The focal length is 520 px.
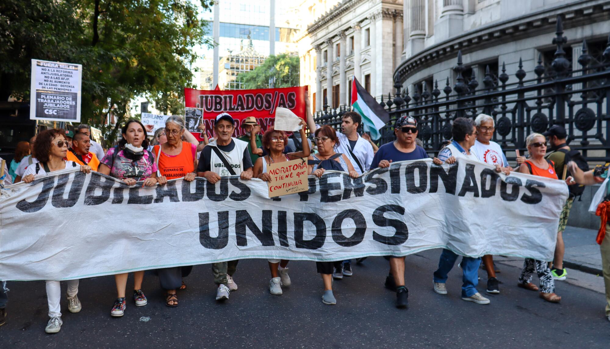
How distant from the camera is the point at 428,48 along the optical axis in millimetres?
23016

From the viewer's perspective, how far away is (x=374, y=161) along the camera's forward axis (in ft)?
19.6

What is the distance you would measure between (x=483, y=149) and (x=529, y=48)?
14.4 metres

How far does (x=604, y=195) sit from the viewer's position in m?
4.97

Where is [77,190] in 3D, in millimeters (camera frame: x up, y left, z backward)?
(-154, 2210, -5055)

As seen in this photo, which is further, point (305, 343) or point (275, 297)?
point (275, 297)

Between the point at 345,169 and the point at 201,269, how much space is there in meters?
2.51

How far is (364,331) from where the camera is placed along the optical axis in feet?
14.8

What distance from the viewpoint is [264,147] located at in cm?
603

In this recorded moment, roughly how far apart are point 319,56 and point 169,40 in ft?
151

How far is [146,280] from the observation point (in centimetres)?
639

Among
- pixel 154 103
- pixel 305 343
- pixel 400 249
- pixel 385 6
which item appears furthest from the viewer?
pixel 385 6

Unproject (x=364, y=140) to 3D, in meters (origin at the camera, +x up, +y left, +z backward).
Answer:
(0.47, -0.83, -7.28)

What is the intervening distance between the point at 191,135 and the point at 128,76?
13597 mm

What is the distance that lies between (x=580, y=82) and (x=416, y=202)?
5730mm

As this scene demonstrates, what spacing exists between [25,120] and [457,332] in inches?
535

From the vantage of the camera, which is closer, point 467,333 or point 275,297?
point 467,333

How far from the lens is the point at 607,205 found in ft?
16.0

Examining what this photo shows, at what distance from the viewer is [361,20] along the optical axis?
53.7 metres

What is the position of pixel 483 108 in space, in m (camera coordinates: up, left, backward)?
(1.54, -4.16, -12.12)

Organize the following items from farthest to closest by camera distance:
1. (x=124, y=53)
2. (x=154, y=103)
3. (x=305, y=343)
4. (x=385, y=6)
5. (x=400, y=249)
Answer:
(x=385, y=6)
(x=154, y=103)
(x=124, y=53)
(x=400, y=249)
(x=305, y=343)

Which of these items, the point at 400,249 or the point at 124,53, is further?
the point at 124,53

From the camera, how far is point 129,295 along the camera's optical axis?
18.6 feet
